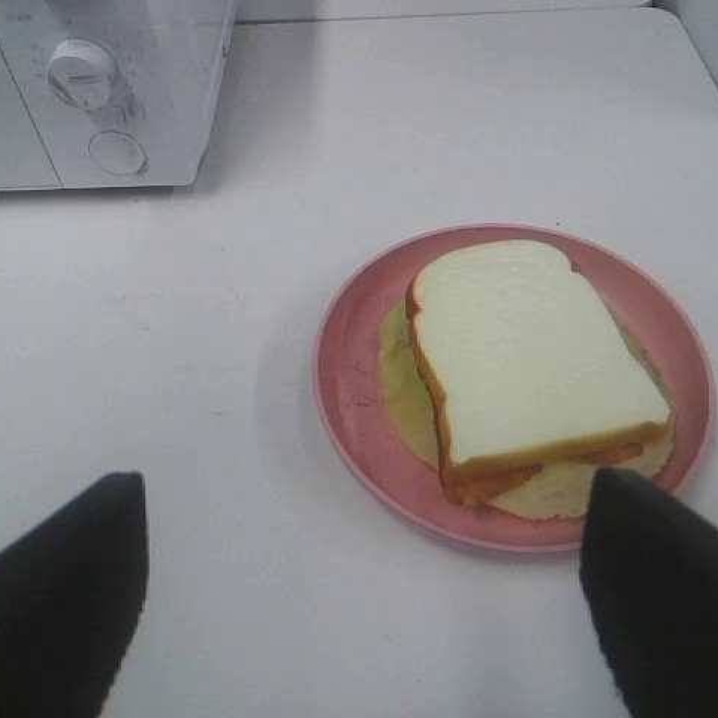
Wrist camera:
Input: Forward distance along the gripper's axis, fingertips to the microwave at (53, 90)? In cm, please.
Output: 38.4 cm
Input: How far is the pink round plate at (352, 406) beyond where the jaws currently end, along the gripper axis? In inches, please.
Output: 10.6 in
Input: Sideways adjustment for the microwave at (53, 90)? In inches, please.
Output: 7.2 in left
